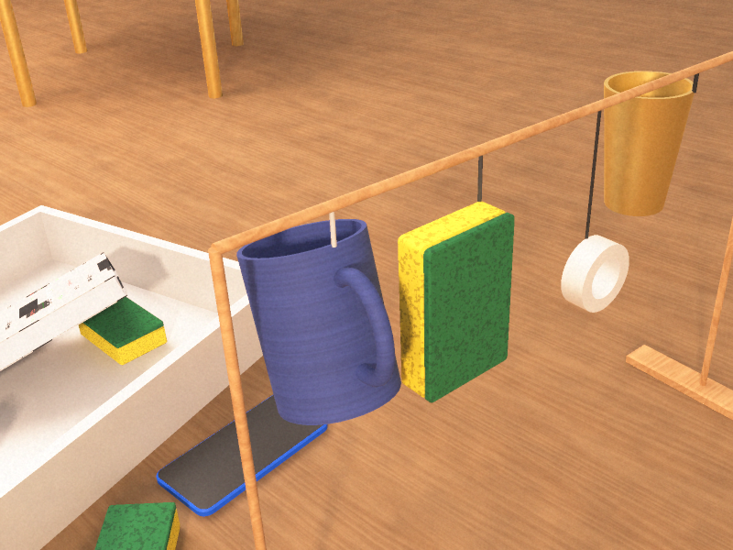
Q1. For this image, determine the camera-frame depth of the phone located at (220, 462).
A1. 77.7 cm.

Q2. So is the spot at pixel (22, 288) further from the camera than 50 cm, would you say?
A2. Yes.

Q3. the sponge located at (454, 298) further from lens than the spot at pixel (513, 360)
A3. No.

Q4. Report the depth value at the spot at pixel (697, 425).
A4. 80.4 cm.

